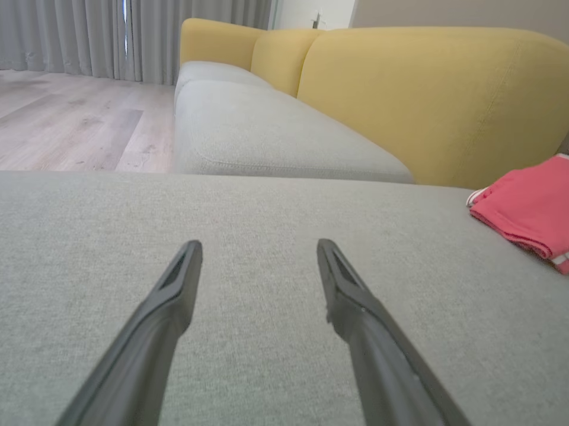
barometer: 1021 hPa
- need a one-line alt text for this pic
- A robot gripper over a grey sofa seat with a folded red cloth lying off to the right.
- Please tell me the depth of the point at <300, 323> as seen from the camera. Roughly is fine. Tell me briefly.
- That's 187 millimeters.
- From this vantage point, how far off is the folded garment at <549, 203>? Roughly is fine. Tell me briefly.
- Looks like 361 millimeters.
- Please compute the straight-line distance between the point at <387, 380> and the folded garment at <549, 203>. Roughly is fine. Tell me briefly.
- My estimate is 424 millimeters.
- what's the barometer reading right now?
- The barometer reads 1021 hPa.
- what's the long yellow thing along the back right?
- It's the backrest of a sofa.
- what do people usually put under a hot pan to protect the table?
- a trivet
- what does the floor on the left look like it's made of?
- light wood planks
